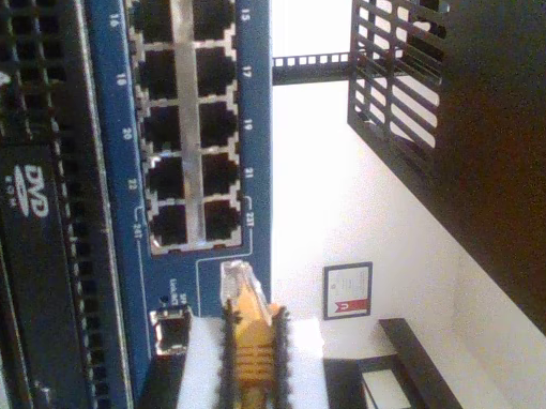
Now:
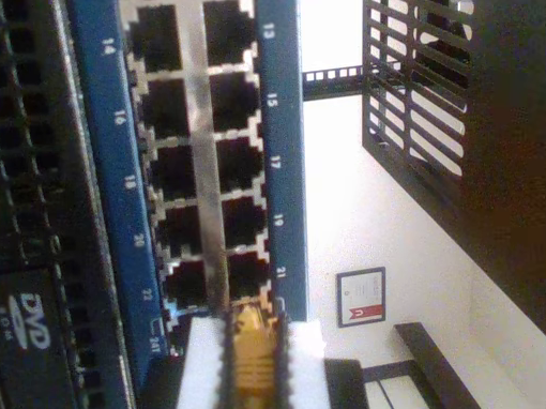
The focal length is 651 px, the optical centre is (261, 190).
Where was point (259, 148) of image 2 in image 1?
[233, 58]
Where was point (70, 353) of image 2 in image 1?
[64, 223]
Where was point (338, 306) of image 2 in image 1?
[324, 299]
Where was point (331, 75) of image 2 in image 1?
[323, 60]
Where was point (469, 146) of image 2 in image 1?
[442, 116]
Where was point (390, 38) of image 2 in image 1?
[377, 17]
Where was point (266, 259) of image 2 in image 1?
[236, 160]
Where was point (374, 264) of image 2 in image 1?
[360, 258]
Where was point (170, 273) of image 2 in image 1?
[152, 166]
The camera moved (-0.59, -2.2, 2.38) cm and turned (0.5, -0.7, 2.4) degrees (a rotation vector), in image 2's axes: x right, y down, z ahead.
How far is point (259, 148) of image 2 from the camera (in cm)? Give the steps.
Match in image 1: (233, 58)
Lens distortion: small
Corrected for the turn = (233, 58) rotated by (-0.5, 0.7, -2.4) degrees = (236, 65)
Parallax in y = 65 − 148 = -83 px
Pixels from centre = 65 − 190 = -125 px
Depth = (focal length × move down − pixels from centre × move ahead) / parallax = (651 × (-2.2) − (-125) × 2.38) / (-83) = (-1432.2 − (-297.5)) / (-83) = -1134.7 / (-83) = 13.7 cm
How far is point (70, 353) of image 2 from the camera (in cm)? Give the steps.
Match in image 1: (64, 223)
Lens distortion: small
Corrected for the turn = (64, 223) rotated by (-0.5, 0.7, -2.4) degrees = (74, 237)
Parallax in y = 237 − 353 = -116 px
Pixels from centre = 237 − 190 = 47 px
Depth = (focal length × move down − pixels from centre × move ahead) / parallax = (651 × (-2.2) − 47 × 2.38) / (-116) = (-1432.2 − 111.86) / (-116) = -1544.06 / (-116) = 13.3 cm
